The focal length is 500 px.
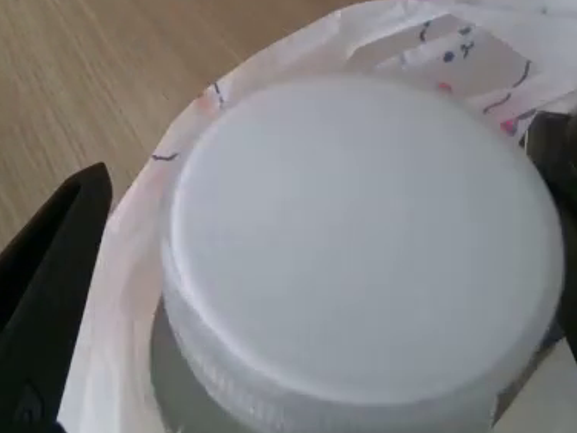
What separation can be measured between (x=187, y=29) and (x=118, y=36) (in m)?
0.050

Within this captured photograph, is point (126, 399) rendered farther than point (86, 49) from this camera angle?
No

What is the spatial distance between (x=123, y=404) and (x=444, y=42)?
0.732 ft

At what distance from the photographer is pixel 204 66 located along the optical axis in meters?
0.333

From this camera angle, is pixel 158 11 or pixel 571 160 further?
pixel 158 11

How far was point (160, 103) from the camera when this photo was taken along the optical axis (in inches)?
12.50

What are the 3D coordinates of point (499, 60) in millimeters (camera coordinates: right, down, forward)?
(110, -81, 263)

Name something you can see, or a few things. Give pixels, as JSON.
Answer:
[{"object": "white-capped bottle", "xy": [359, 251]}]

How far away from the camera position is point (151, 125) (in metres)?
0.309

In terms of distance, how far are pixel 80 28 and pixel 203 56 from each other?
10.0cm

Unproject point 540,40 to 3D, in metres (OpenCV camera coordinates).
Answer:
(0.127, -0.089, 0.255)

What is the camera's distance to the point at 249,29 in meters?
0.351

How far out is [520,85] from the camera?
0.269 meters

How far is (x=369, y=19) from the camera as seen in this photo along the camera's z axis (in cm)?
25.3

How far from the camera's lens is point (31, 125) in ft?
1.024

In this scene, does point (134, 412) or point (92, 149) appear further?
point (92, 149)

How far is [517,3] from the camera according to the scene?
9.88 inches

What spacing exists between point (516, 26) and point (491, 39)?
0.012 m
